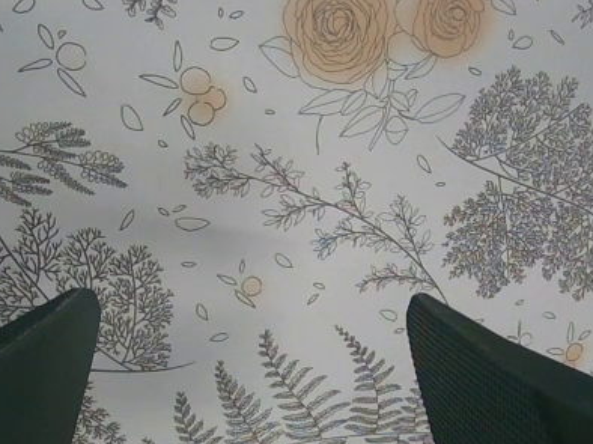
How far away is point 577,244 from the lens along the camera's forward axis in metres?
0.26

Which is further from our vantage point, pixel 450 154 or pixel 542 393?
pixel 450 154

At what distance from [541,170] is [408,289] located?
71mm

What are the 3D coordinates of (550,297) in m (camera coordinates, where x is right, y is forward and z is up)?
(0.109, 0.261, -0.032)

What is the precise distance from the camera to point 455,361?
0.376ft

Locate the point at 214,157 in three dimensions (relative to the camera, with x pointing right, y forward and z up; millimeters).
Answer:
(-26, 188, 21)

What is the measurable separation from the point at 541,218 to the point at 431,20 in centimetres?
9.6

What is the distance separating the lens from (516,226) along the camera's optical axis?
24.3cm

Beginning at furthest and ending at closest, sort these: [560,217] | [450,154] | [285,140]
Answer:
1. [560,217]
2. [450,154]
3. [285,140]

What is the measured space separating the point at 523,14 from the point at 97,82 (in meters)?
0.15

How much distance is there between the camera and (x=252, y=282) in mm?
205

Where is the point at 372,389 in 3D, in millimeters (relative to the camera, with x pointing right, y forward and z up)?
(30, 238, -67)

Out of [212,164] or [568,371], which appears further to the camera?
[212,164]

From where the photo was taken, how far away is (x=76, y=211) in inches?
6.94

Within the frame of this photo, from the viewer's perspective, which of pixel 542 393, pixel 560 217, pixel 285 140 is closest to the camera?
pixel 542 393

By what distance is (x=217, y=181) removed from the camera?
0.627ft

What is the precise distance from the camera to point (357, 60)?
19.8 cm

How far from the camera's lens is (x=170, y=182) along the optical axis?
0.608 ft

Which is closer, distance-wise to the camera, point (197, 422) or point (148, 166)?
point (148, 166)

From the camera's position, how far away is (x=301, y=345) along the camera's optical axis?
0.722 feet

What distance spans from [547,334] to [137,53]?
0.21 m

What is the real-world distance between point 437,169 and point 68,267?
0.13 metres
